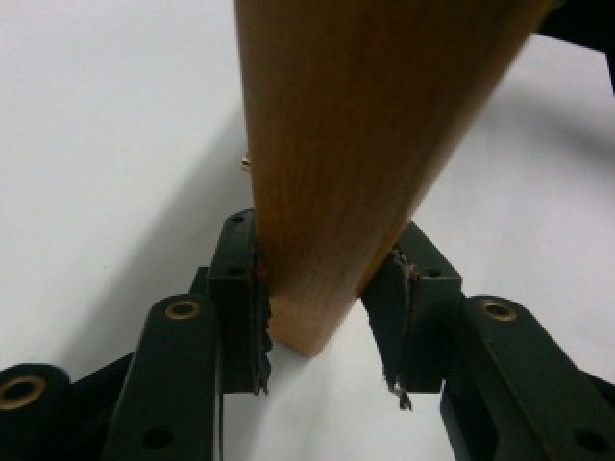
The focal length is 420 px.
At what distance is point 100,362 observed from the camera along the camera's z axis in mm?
146

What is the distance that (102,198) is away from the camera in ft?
0.626

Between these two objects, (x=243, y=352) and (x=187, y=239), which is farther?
(x=187, y=239)

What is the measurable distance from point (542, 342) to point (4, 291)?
0.589 feet

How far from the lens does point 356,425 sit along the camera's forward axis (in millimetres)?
149

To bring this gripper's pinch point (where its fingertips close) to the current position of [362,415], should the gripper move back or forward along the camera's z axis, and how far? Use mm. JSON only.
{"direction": "forward", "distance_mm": 39}

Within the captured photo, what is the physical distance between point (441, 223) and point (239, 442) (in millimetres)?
140

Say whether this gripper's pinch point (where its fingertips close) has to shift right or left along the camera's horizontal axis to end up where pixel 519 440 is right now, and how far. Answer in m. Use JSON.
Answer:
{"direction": "right", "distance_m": 0.024}

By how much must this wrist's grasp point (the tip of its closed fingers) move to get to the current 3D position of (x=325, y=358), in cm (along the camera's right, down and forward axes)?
(0.5, 4.7, 5.0)

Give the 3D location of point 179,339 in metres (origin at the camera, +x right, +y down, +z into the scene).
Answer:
(-0.020, 0.017, 0.064)

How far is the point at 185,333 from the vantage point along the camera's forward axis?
0.065 metres

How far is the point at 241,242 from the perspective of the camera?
3.45 inches

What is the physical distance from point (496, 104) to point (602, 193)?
3.40 inches

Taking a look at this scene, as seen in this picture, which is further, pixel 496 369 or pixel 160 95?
pixel 160 95

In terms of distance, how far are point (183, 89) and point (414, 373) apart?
226mm

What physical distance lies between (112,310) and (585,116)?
32.2 cm

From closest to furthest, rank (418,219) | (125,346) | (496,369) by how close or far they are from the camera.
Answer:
(496,369) < (125,346) < (418,219)

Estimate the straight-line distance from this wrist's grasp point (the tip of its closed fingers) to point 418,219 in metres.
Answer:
0.117

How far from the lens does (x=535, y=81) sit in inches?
12.62

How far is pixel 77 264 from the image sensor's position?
168 millimetres

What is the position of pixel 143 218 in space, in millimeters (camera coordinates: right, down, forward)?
(-76, -6, 188)

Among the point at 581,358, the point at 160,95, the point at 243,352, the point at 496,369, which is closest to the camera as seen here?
the point at 496,369

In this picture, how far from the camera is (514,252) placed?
0.212 metres

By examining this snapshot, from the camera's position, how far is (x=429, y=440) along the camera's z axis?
15.0cm

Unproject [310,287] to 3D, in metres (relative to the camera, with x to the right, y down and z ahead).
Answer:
(0.000, 0.012, 0.091)

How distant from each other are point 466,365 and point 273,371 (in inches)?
3.83
